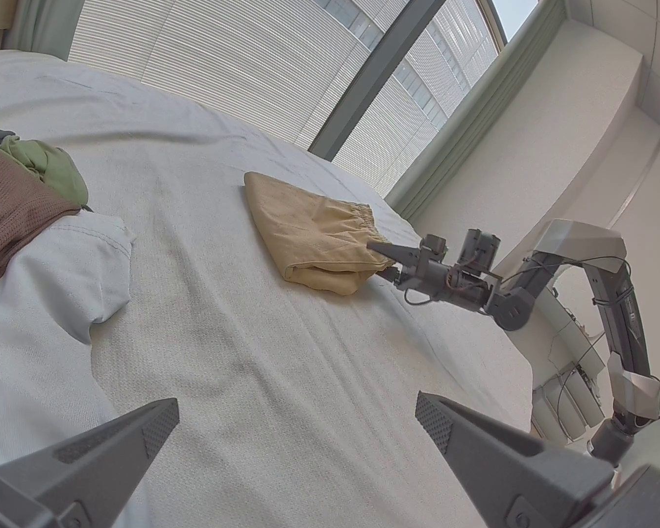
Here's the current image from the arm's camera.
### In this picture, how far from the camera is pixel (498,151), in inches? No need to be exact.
67 inches

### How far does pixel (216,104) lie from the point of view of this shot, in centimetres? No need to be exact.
96 centimetres

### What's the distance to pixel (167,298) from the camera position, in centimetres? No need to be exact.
19 centimetres

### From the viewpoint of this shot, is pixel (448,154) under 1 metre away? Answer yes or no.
no

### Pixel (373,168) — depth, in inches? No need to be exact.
68 inches

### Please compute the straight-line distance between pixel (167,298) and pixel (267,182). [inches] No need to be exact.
12 inches

